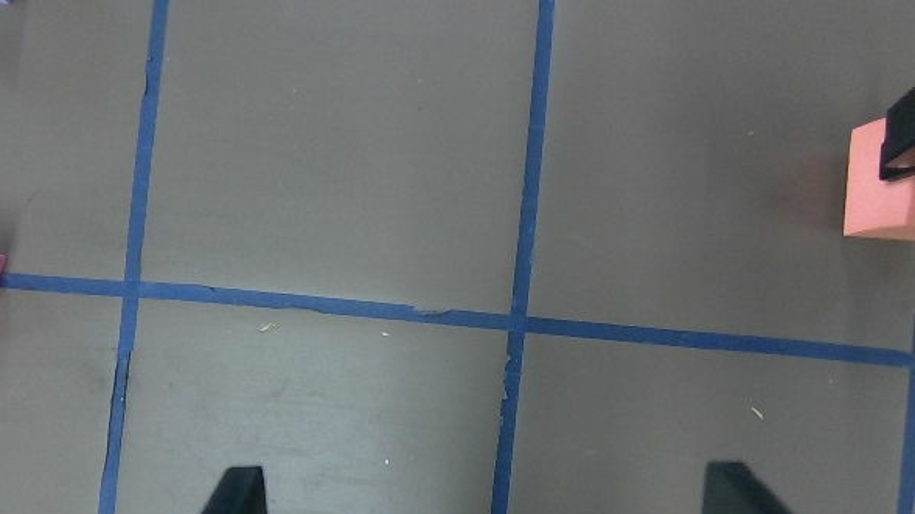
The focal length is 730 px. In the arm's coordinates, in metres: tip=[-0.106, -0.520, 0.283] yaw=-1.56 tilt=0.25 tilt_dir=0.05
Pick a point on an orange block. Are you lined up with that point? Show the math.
Orange block: pixel (878, 205)
Spot straight below the gripper: (466, 394)
Error right in the image ≈ 0.220 m
Error up in the image ≈ 0.102 m
Image right, in the arm's axes = (cos(yaw), sin(yaw)) = (cos(-1.56), sin(-1.56)) = (0.011, -1.000)
Image up, in the arm's axes = (-sin(yaw), cos(yaw)) = (1.000, 0.011)
Move = error right × image right + error up × image up = 0.220 × (0.011, -1.000) + 0.102 × (1.000, 0.011) = (0.104, -0.219) m
Goal = tip + move = (-0.106, -0.520) + (0.104, -0.219) = (-0.002, -0.739) m
Distance to move = √(0.104² + (-0.219)²) = 0.242 m
Lined up (within 0.02 m)? 0.242 ≥ 0.02, so no
